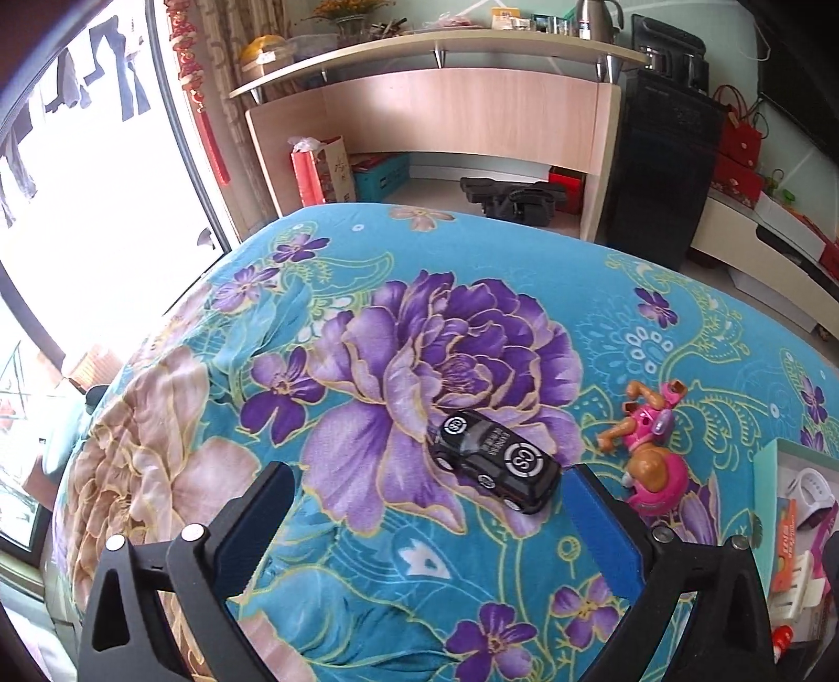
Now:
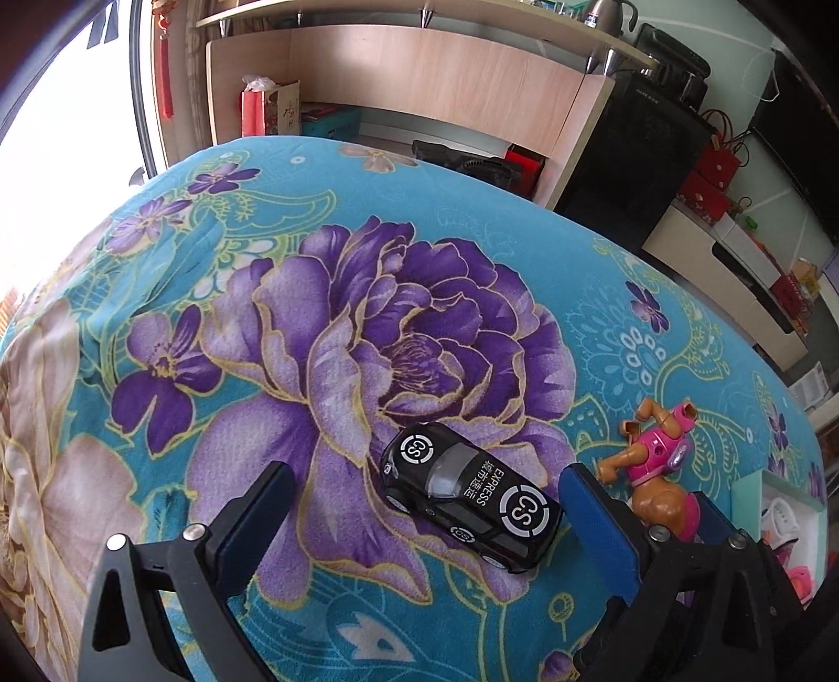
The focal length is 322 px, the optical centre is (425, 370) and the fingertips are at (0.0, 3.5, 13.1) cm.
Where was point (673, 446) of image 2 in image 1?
[656, 415]
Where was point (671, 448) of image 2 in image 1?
[655, 418]
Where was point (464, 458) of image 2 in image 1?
[483, 427]
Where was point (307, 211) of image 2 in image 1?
[373, 271]
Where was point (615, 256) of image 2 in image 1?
[626, 267]
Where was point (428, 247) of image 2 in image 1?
[465, 289]
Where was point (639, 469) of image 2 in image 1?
[631, 438]
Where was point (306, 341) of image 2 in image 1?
[382, 364]
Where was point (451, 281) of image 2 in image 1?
[483, 313]
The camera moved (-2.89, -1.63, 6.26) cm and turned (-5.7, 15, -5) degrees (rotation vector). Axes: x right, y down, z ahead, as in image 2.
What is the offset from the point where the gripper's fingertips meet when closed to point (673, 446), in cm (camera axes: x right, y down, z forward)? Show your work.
Match in image 1: (656, 415)
Lens distortion: too large to triangulate
Depth ≈ 11.5 cm
Right of the camera ≈ 11.6 cm
Down from the camera ≈ 3.6 cm
From the fingertips = (right, down, depth) − fingertips = (11.6, 3.6, 11.5) − (0.0, 3.5, 13.1) = (11.6, 0.1, -1.6) cm
Between the fingers? no
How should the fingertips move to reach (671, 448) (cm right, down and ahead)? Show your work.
Match in image 1: (655, 418)
Lens distortion: too large to triangulate
Depth ≈ 11.5 cm
Right of the camera ≈ 11.5 cm
Down from the camera ≈ 3.7 cm
From the fingertips = (right, down, depth) − fingertips = (11.5, 3.7, 11.5) − (0.0, 3.5, 13.1) = (11.5, 0.2, -1.6) cm
Between the fingers? no
